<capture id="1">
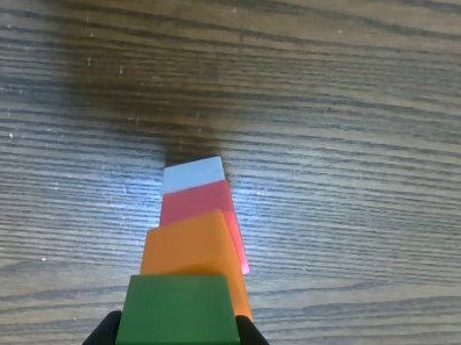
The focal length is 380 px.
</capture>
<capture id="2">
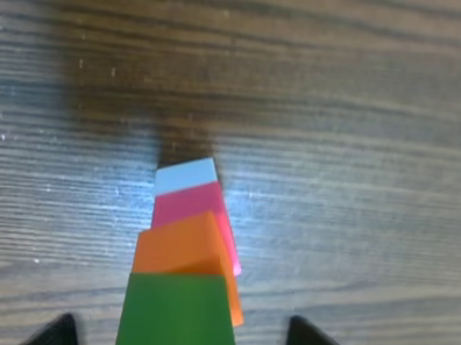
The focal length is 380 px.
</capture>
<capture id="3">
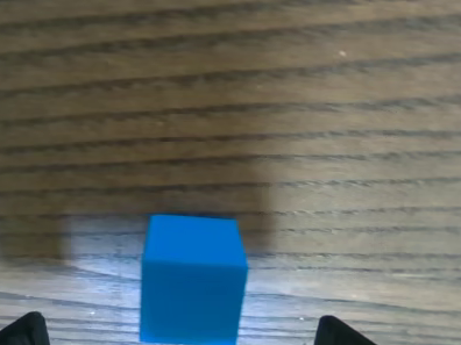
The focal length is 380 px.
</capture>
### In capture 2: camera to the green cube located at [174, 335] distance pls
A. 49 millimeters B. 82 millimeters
B.

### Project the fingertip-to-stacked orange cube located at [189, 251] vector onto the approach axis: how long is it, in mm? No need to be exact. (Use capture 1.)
16 millimeters

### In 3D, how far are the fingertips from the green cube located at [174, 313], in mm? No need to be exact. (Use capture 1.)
15 millimeters

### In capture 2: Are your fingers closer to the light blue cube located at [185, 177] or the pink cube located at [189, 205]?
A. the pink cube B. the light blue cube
A.

